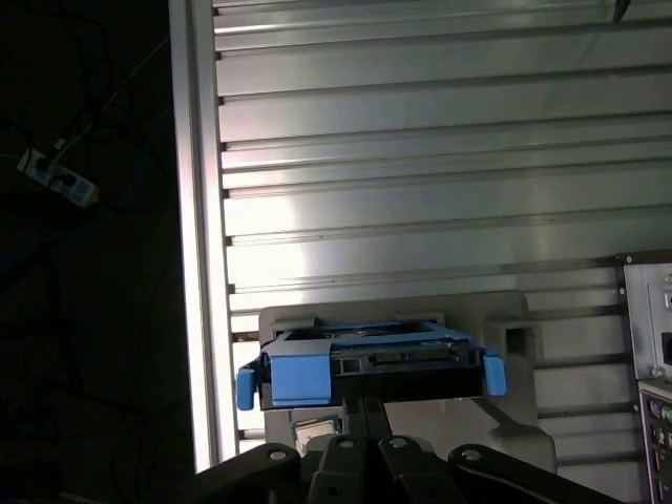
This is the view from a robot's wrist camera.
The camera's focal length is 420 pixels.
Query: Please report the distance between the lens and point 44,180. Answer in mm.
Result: 1129
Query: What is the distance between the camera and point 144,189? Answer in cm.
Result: 115.6
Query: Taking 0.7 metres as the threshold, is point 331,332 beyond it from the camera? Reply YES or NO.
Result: NO
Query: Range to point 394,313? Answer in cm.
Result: 33.6
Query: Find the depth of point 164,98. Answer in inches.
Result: 46.3
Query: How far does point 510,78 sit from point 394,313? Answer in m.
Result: 0.222
